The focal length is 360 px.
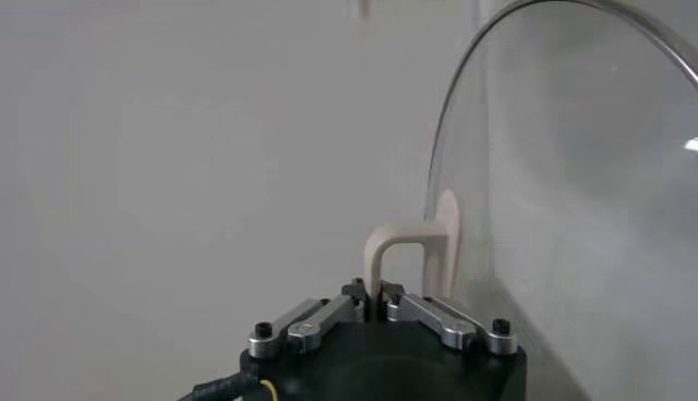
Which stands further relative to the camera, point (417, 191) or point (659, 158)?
point (417, 191)

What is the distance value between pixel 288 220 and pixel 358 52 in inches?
11.53

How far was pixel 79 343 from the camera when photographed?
0.698 metres

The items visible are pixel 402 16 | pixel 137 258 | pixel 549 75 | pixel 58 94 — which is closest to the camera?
pixel 549 75

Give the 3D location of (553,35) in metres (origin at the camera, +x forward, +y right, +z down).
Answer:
(0.336, 0.191, -0.160)

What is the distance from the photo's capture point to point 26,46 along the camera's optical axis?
21.36 inches

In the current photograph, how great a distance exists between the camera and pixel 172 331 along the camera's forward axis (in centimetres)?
68.9

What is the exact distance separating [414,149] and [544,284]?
0.890 ft

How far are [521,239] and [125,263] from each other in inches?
26.12

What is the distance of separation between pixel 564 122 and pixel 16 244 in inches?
34.31

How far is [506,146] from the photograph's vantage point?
48.3cm

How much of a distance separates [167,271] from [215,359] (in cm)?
20.3

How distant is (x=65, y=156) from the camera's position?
23.32 inches

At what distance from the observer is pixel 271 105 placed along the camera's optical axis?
0.561 metres

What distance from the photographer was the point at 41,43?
1.775 feet

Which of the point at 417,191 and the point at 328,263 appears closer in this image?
the point at 417,191

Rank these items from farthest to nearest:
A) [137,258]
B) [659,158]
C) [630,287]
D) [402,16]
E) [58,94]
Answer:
1. [137,258]
2. [58,94]
3. [402,16]
4. [630,287]
5. [659,158]

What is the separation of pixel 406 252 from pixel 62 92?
0.616m

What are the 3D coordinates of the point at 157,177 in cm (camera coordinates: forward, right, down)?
(59.9, -32.8, -4.5)

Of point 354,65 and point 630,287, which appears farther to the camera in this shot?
point 354,65

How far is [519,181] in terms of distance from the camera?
45.5 cm

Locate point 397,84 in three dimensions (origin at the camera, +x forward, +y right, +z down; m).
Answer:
(0.548, 0.069, -0.183)

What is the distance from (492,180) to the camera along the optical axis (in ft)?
1.807
